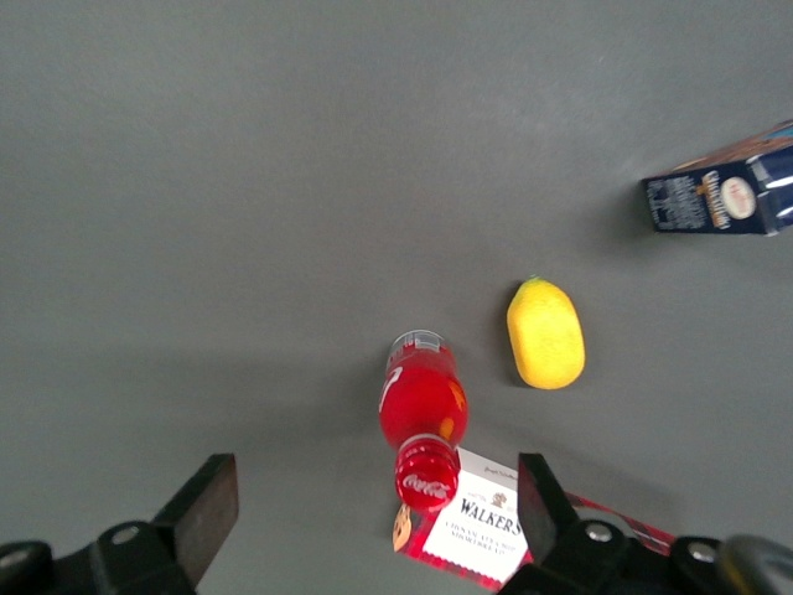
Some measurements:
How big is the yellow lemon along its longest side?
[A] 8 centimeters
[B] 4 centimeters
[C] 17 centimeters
[A] 8 centimeters
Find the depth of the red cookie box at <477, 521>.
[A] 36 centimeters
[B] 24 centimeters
[A] 36 centimeters
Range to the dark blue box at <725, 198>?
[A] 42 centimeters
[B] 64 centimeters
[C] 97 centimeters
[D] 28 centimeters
[D] 28 centimeters
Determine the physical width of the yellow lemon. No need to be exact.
5 centimeters
